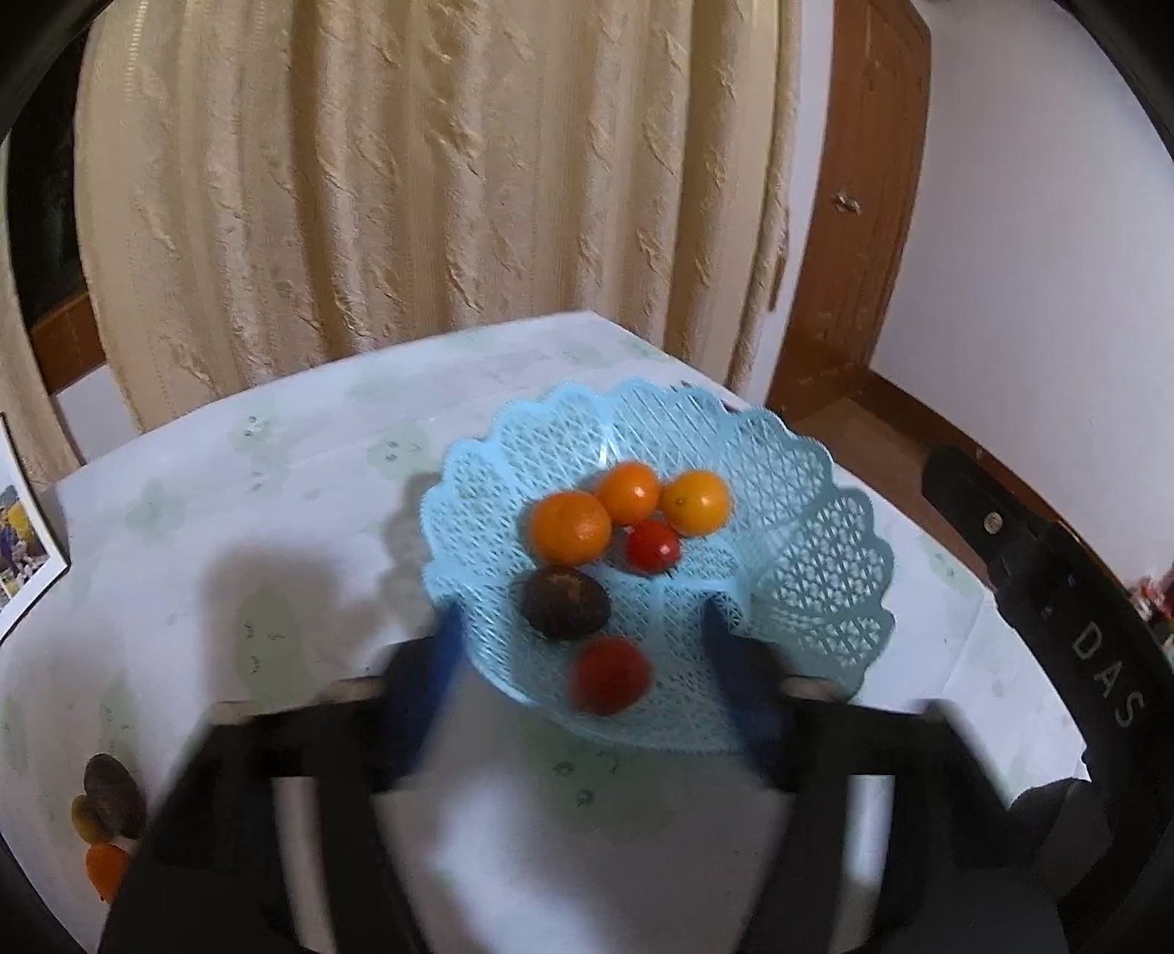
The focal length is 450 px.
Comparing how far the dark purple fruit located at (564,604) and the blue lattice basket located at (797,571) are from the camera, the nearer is the dark purple fruit.
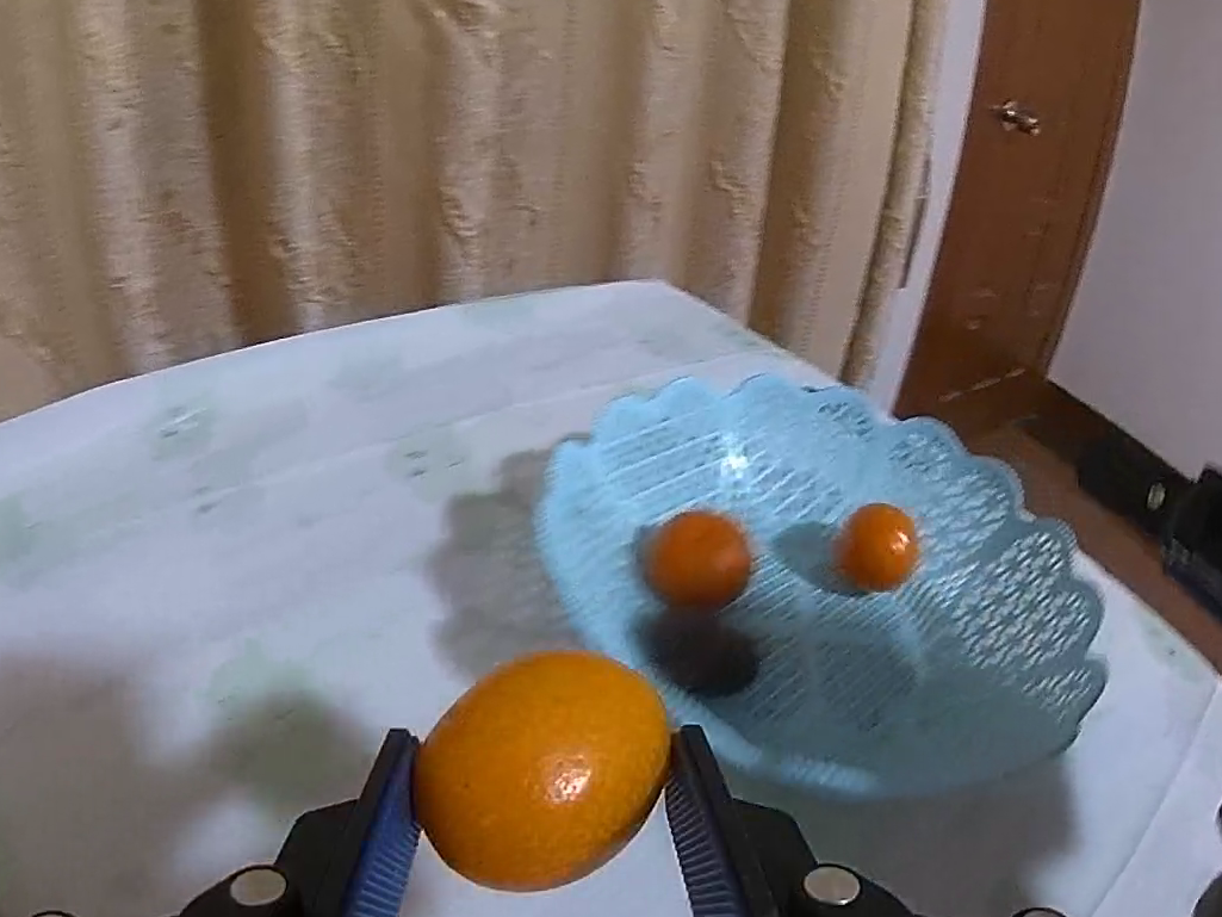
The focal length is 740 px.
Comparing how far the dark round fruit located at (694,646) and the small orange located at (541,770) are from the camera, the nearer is the small orange.
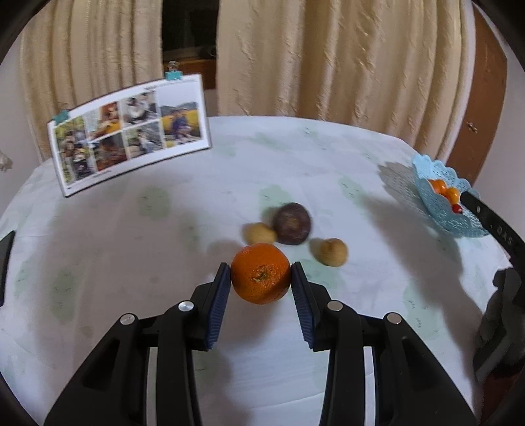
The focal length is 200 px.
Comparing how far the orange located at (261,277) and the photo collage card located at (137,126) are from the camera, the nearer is the orange.
